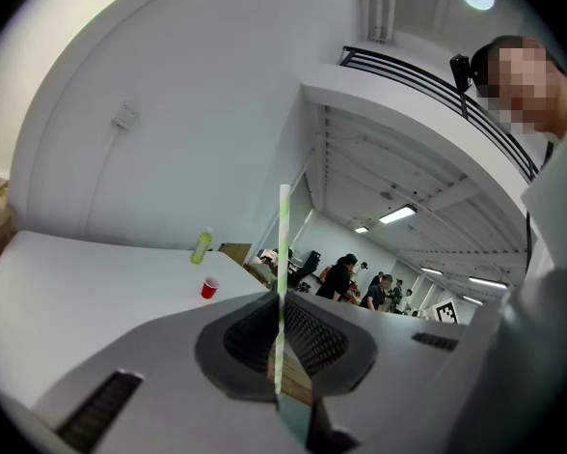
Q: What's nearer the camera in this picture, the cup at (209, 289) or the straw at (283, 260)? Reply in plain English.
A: When the cup at (209, 289) and the straw at (283, 260) are compared by distance to the camera, the closer is the straw.
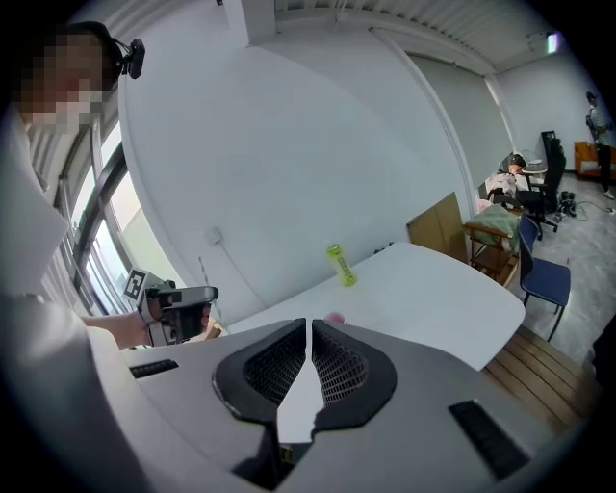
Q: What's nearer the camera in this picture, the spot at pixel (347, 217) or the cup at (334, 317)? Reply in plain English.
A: When the spot at pixel (347, 217) and the cup at (334, 317) are compared by distance to the camera, the closer is the cup at (334, 317).
